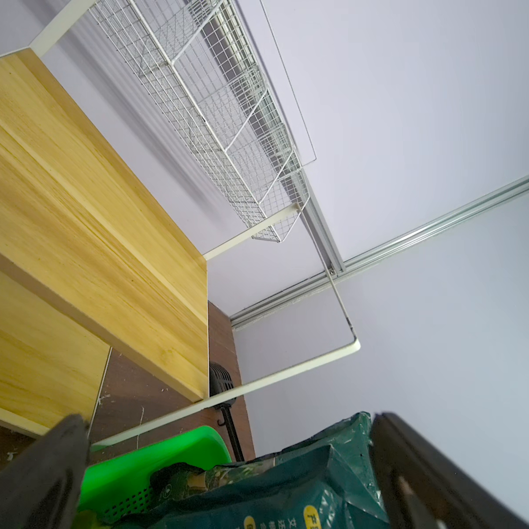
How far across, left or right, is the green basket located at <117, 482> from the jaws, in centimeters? 11.7 centimeters left
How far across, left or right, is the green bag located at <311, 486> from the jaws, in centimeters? 6.1 centimeters right
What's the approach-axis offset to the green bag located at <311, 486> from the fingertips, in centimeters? 5.8 centimeters
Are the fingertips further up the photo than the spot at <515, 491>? yes
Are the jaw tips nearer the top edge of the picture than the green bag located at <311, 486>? yes
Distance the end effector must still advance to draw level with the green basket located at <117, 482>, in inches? 4.9 inches
